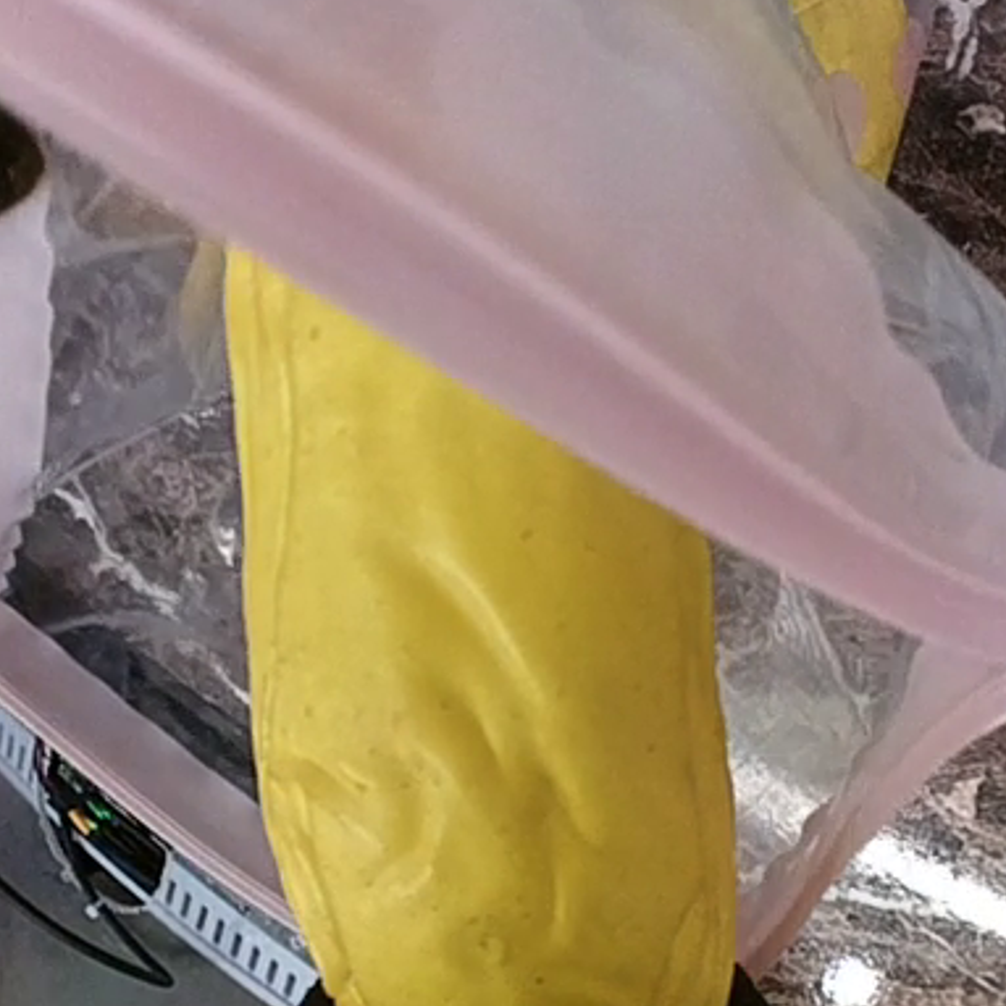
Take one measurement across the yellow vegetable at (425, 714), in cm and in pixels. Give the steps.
Physical span ≈ 3.7 cm
Opposite edges: (257, 727), (715, 693)
Span in the image = √((715 - 257)² + (727 - 693)²) = 459 px
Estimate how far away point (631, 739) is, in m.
0.065
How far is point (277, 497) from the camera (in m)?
0.067
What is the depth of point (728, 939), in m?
0.073
